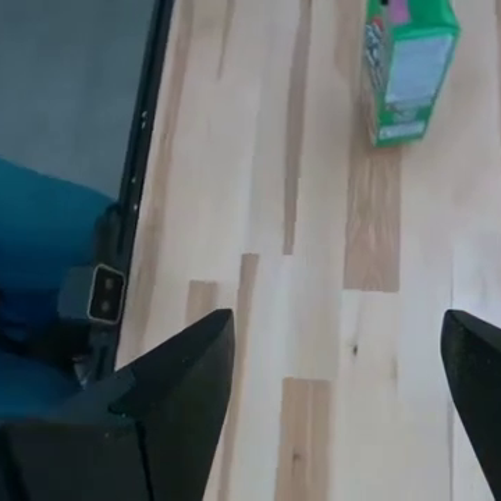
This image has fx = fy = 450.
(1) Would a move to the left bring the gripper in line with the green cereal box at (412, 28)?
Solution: no
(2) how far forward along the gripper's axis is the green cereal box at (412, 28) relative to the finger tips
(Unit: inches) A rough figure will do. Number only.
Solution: 8
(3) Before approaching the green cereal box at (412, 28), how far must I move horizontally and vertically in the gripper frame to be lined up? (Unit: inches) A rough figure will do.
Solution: right: 2; up: 4
